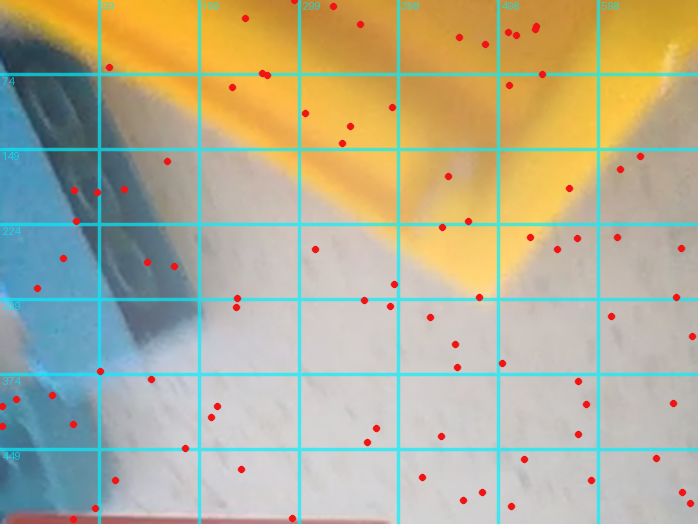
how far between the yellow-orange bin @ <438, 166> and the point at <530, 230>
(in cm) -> 1.6 centimeters
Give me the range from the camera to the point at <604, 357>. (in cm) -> 18.7 centimeters
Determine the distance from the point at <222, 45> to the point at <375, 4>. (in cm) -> 4.0 centimeters
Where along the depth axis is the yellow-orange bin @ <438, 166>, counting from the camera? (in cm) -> 14.5 centimeters
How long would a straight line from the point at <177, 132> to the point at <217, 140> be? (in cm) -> 0.8 centimeters
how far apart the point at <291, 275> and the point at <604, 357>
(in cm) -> 5.8 centimeters
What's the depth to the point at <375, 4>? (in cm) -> 18.2 centimeters
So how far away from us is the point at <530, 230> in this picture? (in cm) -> 13.8 centimeters
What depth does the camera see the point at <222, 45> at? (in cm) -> 15.2 centimeters
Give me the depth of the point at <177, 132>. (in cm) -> 20.0 centimeters
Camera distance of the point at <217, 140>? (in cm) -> 19.8 centimeters
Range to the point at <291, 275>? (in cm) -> 19.9 centimeters
